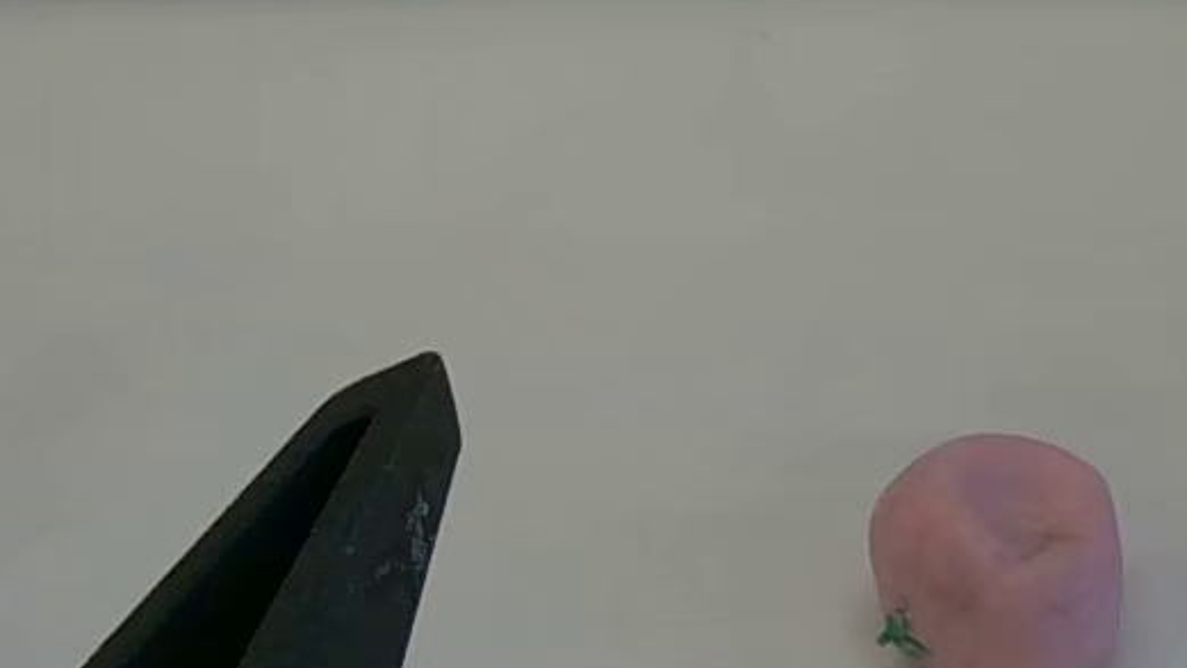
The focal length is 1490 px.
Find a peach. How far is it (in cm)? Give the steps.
Position in the image: (992, 534)
Endpoints: (873, 567), (1119, 567)
Span in pixels = 1119 - 873 = 246 px
Real span ≈ 6.3 cm
Distance = focal length · real span / span in pixels = 1490 · 6.3 / 246 = 38.2 cm
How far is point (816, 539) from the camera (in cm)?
44.1
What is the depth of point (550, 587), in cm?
43.0
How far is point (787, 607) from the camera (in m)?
0.421
